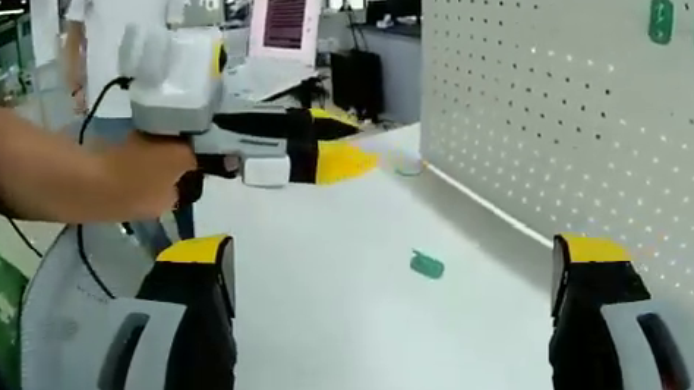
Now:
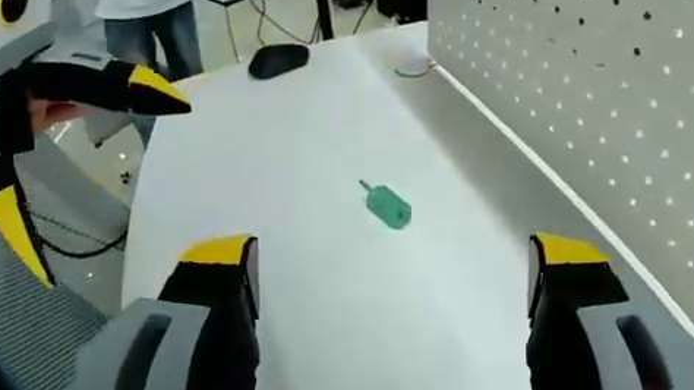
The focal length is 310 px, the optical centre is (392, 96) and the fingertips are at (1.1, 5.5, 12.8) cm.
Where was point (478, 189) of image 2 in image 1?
[493, 256]
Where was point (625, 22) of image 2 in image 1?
[576, 137]
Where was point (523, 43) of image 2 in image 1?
[503, 150]
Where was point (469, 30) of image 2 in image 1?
[458, 140]
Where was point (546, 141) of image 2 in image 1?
[536, 218]
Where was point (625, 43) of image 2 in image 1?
[584, 151]
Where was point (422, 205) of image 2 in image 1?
[451, 264]
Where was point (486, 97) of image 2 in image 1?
[476, 187]
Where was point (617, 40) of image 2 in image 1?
[572, 147]
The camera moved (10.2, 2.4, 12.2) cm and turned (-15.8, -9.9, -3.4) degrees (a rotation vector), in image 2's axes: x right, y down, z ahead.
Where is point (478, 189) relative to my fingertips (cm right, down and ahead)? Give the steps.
In image 1: (493, 256)
Lens distortion: too large to triangulate
Depth by eye ≈ 26.5 cm
Right of the camera ≈ 7.7 cm
Down from the camera ≈ 8.5 cm
From the fingertips = (right, down, depth) − fingertips = (7.7, 8.5, 26.5) − (1.1, 5.5, 12.8) = (6.6, 3.0, 13.7) cm
Between the fingers? no
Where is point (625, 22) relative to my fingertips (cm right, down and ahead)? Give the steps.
In image 1: (576, 137)
Lens distortion: too large to triangulate
Depth by eye ≈ 15.8 cm
Right of the camera ≈ 15.4 cm
Down from the camera ≈ -4.9 cm
From the fingertips = (right, down, depth) − fingertips = (15.4, -4.9, 15.8) − (1.1, 5.5, 12.8) = (14.3, -10.4, 3.0) cm
Between the fingers? no
